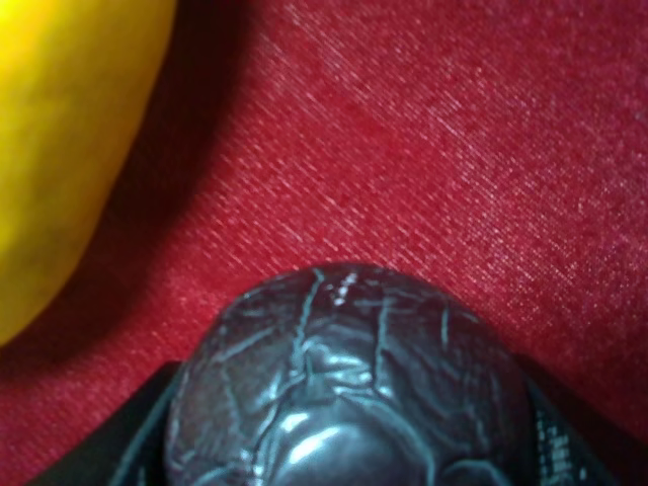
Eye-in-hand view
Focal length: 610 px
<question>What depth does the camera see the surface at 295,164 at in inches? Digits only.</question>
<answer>5.1</answer>
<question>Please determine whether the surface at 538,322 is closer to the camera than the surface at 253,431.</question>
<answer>no</answer>
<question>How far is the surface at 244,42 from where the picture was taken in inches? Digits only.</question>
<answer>5.0</answer>
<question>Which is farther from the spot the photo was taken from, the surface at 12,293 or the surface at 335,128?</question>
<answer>surface at 335,128</answer>
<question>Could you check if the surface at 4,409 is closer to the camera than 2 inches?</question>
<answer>no</answer>
